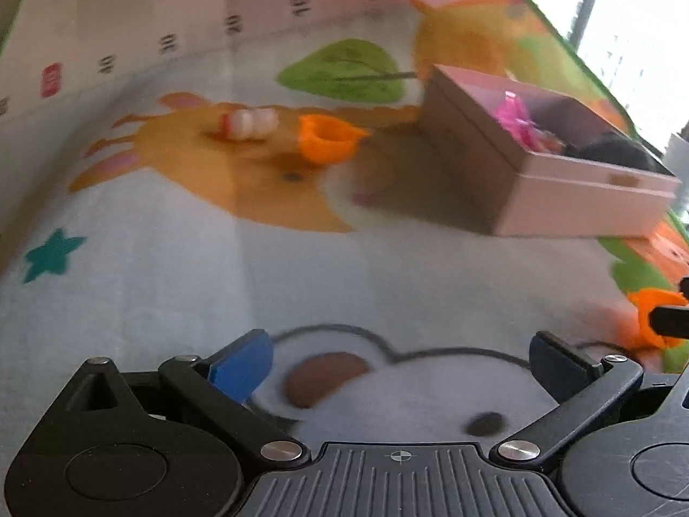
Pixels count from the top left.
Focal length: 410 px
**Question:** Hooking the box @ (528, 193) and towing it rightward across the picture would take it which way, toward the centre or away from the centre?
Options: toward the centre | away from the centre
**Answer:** away from the centre

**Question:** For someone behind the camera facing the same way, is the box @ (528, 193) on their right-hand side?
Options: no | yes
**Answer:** yes

